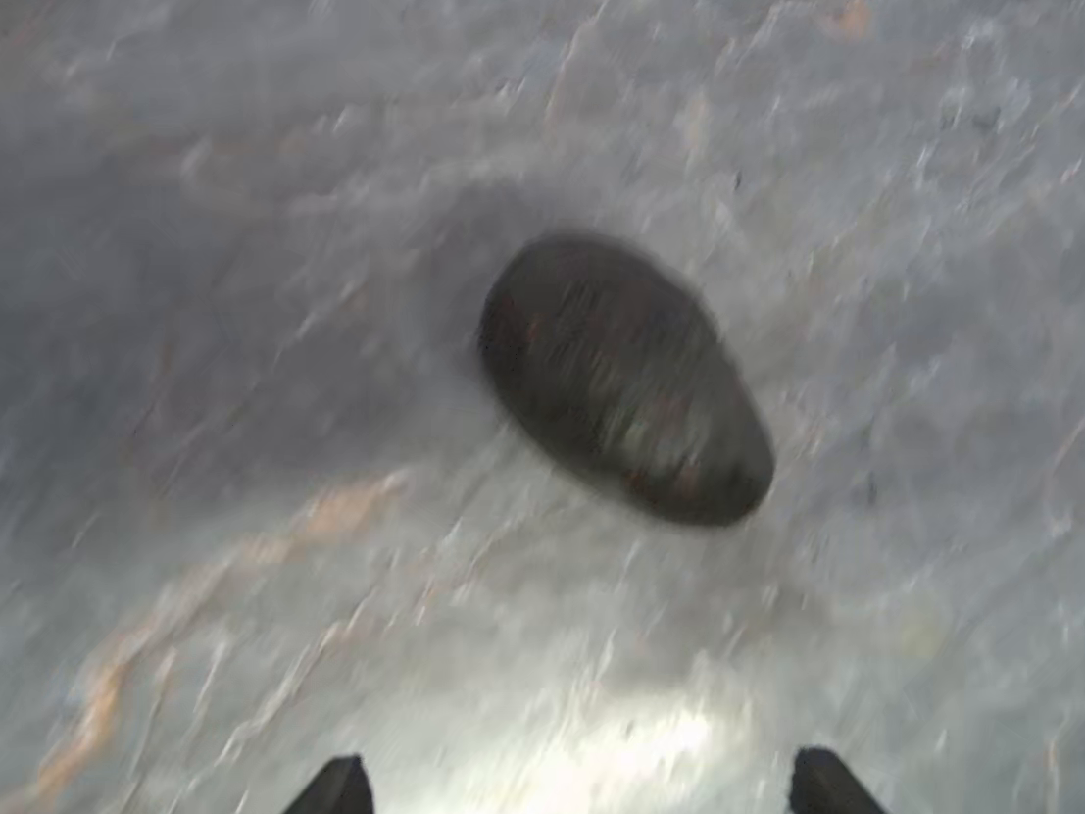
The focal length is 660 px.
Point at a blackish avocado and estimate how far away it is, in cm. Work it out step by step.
Location: (612, 370)
Edge pixels: (509, 264), (754, 508)
Size in the image = sqrt((754 - 509)**2 + (508 - 264)**2) = 346 px
Real size ~ 8.9 cm
Distance = focal length * real size / size in the image = 660 * 8.9 / 346 = 17.0 cm
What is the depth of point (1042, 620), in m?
0.252
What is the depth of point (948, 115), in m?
0.250
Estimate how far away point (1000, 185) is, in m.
0.254
